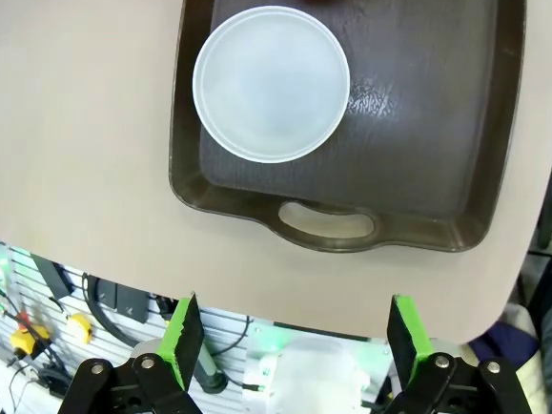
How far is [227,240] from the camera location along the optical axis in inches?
13.39

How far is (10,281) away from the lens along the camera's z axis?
63.6 centimetres

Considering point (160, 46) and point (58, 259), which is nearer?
point (160, 46)

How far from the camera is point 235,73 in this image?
26.7cm

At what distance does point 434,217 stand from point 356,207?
0.074 meters

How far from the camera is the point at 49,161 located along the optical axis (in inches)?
13.99

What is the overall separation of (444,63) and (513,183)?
0.424 feet

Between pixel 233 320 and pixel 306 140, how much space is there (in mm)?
375

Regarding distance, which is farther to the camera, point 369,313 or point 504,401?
point 369,313

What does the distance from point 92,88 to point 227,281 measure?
0.252 meters

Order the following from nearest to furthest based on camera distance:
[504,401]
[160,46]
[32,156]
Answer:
1. [504,401]
2. [160,46]
3. [32,156]

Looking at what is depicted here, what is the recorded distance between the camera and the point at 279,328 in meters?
0.529

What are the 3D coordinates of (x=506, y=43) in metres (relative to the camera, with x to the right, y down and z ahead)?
(0.193, -0.139, 0.222)

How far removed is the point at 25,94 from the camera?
0.335 m

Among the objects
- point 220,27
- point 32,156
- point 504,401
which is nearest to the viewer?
point 504,401

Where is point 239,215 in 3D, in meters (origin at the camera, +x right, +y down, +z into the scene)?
(-0.032, 0.007, 0.301)

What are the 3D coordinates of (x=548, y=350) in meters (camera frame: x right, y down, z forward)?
(0.688, 0.367, 0.627)

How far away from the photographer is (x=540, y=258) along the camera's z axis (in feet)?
3.131

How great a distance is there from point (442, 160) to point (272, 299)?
0.216 meters

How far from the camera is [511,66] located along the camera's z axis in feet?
0.729

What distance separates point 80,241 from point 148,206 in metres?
0.122

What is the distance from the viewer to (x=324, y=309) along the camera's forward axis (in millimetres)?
346
